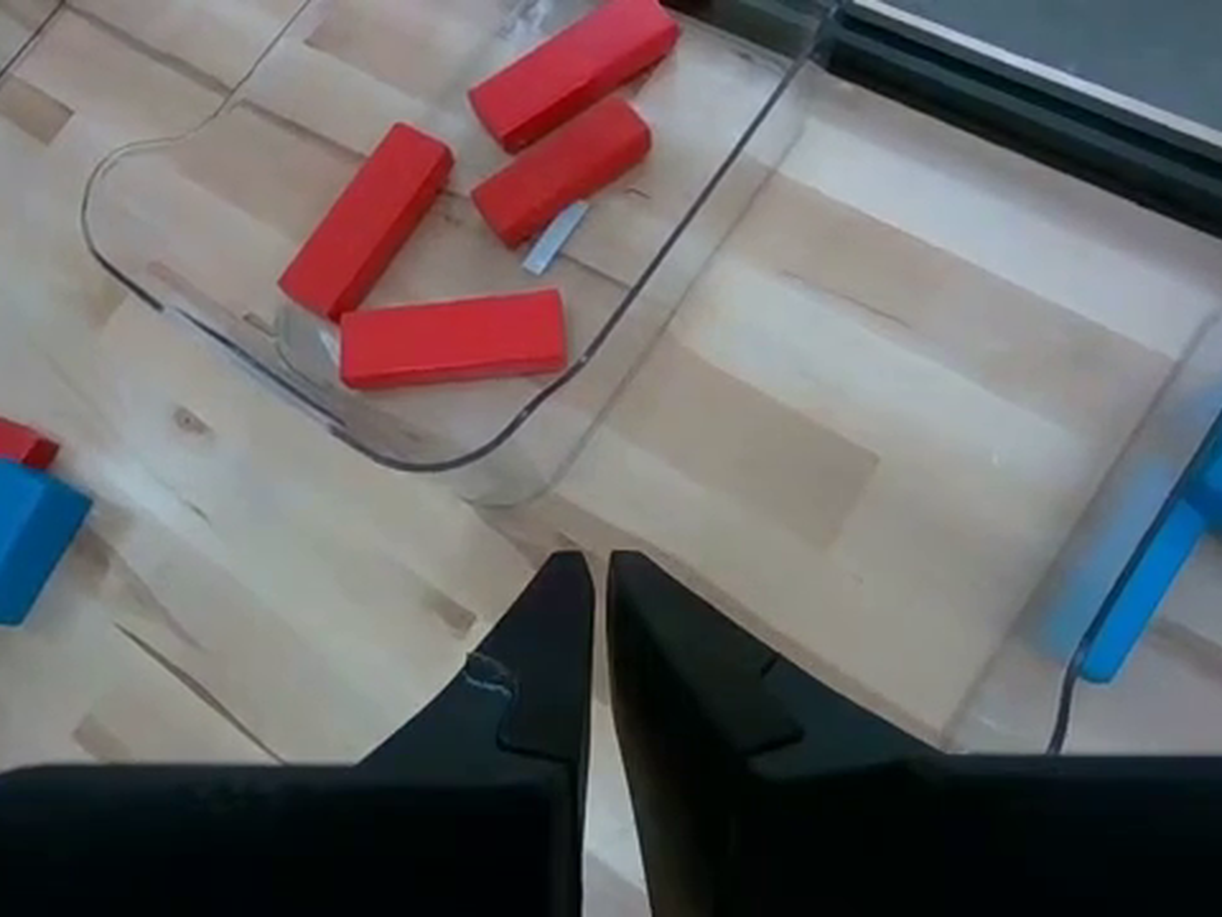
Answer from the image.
So how long's the red block at [360, 238]?
Answer:
8.9 cm
Please compute the straight-line distance between the red block at [360, 238] and the blue block at [19, 520].
Answer:
17.6 cm
The red block at [360, 238] — how wide is it in reality?
Answer:
3.4 cm
Estimate the distance between the camera and the red block at [360, 238].
Answer:
34.6 cm
